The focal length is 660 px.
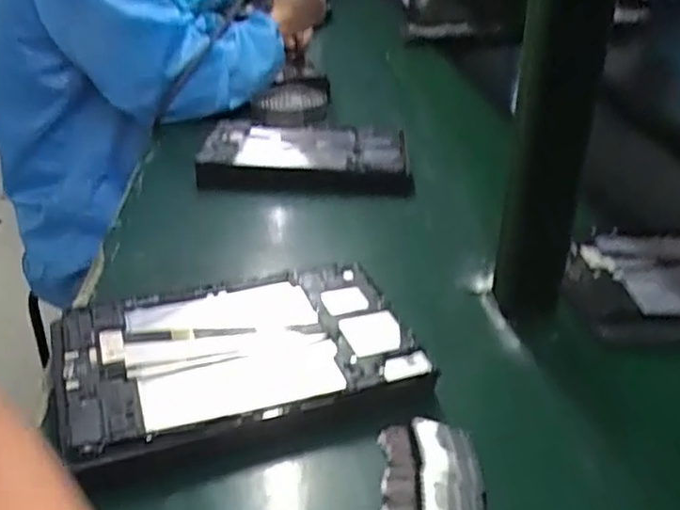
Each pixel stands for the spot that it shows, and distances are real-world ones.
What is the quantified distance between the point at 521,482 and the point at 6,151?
0.872m

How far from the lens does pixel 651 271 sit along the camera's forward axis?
1.969ft

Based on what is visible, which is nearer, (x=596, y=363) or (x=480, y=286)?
(x=596, y=363)

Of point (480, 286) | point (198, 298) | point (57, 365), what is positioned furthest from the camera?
point (480, 286)

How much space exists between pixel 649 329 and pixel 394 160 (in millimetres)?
355

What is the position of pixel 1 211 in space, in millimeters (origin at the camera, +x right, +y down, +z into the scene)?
(-1031, -133, 1963)

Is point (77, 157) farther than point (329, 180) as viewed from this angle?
Yes

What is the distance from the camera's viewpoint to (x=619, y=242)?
645mm

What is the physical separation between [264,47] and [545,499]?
75.7 centimetres

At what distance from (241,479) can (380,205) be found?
0.411 meters

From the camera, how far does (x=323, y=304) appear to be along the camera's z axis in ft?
1.699

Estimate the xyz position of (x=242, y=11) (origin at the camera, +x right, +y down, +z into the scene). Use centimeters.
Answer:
(-16.3, -40.6, 109.5)

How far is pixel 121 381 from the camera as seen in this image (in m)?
0.429

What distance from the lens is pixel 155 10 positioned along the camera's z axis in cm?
84.4

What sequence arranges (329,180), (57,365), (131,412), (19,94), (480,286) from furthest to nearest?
(19,94) → (329,180) → (480,286) → (57,365) → (131,412)

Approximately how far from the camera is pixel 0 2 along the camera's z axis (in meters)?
0.836

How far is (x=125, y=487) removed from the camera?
1.244ft

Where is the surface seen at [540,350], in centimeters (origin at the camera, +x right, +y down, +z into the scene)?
(15.5, 7.4, 52.2)

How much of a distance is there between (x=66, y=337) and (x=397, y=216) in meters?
0.401

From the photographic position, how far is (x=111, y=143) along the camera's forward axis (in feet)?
3.103

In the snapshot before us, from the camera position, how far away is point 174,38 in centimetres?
93.9

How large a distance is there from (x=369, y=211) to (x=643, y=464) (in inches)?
14.54

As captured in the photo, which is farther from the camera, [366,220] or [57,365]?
[366,220]
